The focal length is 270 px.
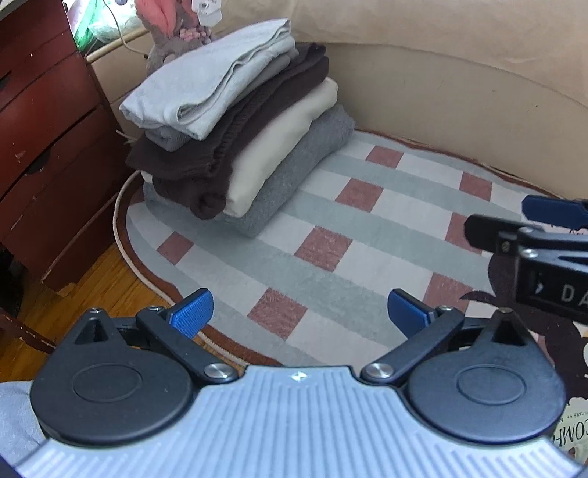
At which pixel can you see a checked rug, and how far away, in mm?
[367, 235], 437 mm

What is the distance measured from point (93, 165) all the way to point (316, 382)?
62.9cm

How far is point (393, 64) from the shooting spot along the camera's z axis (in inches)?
17.55

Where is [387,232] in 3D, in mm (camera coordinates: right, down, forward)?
(149, -14, 436)

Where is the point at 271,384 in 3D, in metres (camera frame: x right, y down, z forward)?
(-0.006, 0.035, 0.061)

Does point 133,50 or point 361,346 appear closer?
point 361,346

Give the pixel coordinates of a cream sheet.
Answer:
[453,25]

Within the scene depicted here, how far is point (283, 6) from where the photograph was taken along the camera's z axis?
468 mm

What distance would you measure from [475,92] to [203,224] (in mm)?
585

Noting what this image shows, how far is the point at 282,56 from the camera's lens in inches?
14.35

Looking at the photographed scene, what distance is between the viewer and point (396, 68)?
449 mm

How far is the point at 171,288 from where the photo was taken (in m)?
0.425

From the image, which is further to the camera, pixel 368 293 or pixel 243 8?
pixel 243 8

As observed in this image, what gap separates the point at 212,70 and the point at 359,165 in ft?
1.135

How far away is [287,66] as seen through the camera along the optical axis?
1.255 ft

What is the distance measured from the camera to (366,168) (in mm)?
541

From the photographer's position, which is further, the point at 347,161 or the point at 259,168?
the point at 347,161

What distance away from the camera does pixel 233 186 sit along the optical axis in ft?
1.271

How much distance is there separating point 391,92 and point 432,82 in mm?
99
